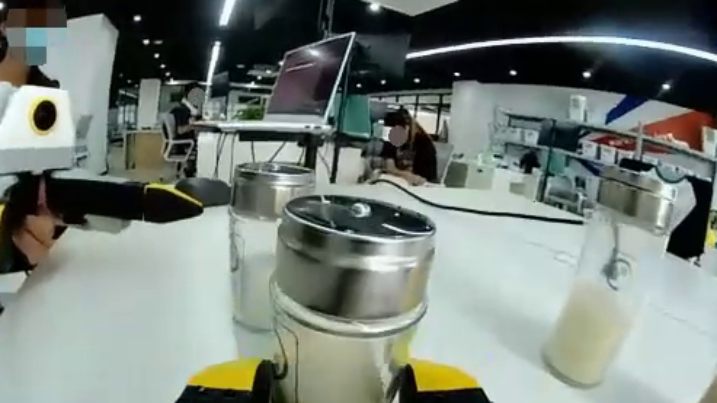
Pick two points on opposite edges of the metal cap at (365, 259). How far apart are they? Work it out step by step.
Actual size ≈ 4.1 cm
Endpoints: (278, 249), (429, 267)
Size in pixels = √((429 - 278)² + (267 - 249)²) = 152 px
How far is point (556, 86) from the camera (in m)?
3.962
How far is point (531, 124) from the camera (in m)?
4.468
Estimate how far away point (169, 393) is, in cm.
10.8
